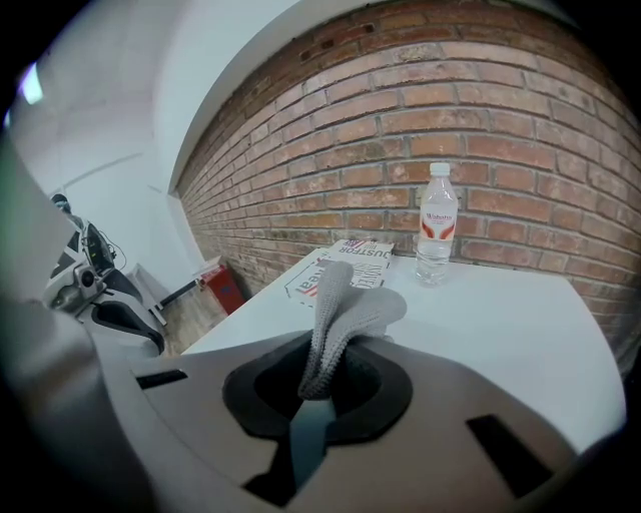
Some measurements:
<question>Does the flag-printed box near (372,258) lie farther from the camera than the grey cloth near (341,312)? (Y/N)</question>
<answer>Y.</answer>
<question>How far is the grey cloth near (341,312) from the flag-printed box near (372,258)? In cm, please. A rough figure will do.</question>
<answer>27 centimeters.</answer>
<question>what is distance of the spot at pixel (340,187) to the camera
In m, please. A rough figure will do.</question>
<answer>0.41 meters.</answer>
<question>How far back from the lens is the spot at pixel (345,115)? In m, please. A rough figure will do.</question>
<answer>0.30 meters.</answer>
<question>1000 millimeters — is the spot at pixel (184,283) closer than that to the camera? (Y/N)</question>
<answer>N.</answer>
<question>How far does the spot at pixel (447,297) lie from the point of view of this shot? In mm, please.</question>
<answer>236 millimeters.</answer>
